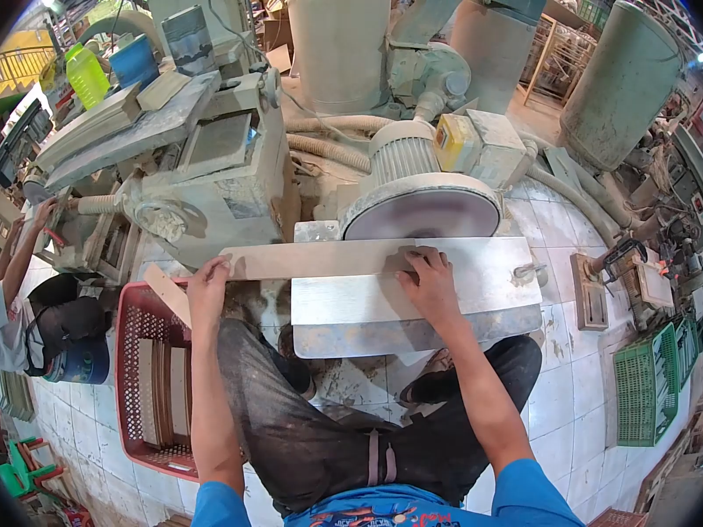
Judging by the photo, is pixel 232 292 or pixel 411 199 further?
pixel 232 292

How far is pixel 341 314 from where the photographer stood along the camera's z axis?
45.0cm

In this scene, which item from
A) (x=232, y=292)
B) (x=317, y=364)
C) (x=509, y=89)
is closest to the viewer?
(x=317, y=364)

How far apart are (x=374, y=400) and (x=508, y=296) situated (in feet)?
2.064

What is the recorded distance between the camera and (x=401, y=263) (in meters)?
0.477

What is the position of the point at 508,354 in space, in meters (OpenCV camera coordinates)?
(0.313, 0.182, 0.452)

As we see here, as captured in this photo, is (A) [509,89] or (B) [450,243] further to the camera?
(A) [509,89]

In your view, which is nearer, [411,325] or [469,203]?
[469,203]

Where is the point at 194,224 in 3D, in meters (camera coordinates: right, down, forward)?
(-0.421, -0.104, 0.635)

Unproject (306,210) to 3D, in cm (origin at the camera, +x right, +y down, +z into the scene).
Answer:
(-19.4, -22.9, 113.8)

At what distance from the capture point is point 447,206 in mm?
405

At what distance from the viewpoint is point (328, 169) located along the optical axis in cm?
123.8

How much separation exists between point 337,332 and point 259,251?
0.205m

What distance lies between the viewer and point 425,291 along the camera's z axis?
41.4 centimetres

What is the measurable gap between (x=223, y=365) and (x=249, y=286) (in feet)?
2.070

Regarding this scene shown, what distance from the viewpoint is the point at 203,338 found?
344 mm

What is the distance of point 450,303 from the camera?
0.401 m

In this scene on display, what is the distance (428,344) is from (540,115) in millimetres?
2380

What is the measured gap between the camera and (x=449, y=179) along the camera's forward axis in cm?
36.4

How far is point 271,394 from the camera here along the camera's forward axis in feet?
1.414

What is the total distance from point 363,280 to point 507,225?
0.356 meters

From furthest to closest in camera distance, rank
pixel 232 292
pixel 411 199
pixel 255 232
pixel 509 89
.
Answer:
1. pixel 509 89
2. pixel 232 292
3. pixel 255 232
4. pixel 411 199

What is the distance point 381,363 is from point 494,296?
0.560 meters
